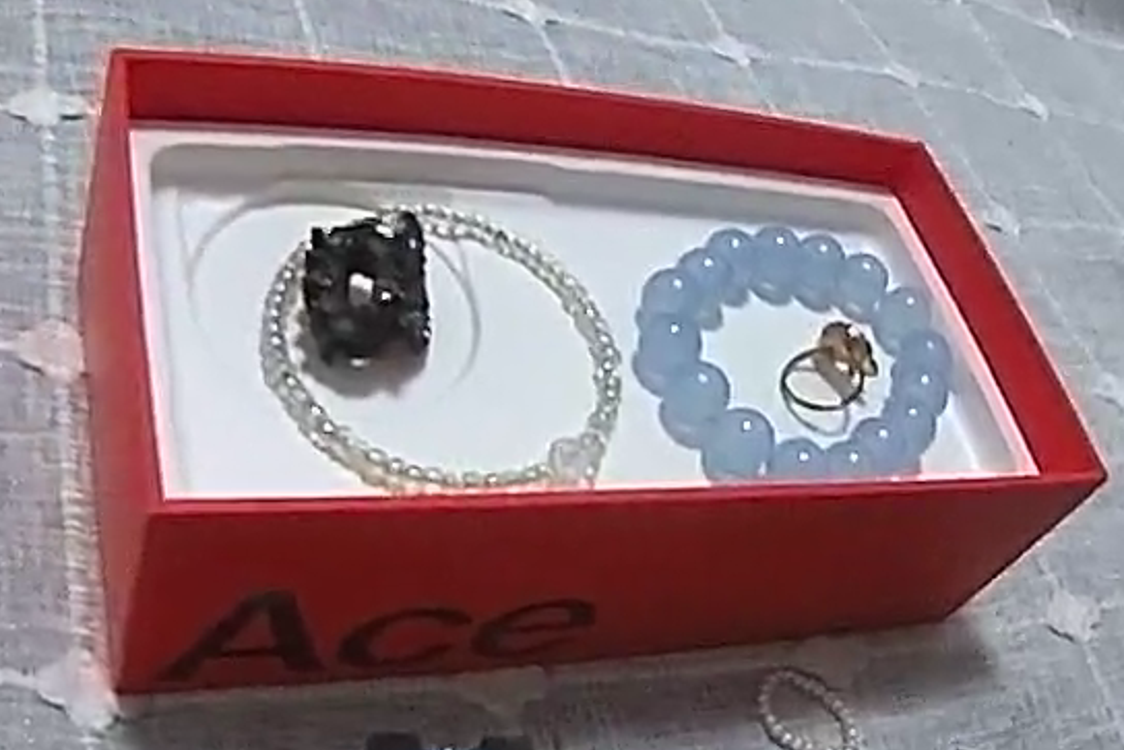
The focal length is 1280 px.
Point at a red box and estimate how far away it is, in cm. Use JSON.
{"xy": [352, 579], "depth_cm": 18.2}
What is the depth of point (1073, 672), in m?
0.26
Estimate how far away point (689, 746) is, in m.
0.23
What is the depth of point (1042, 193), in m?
0.40
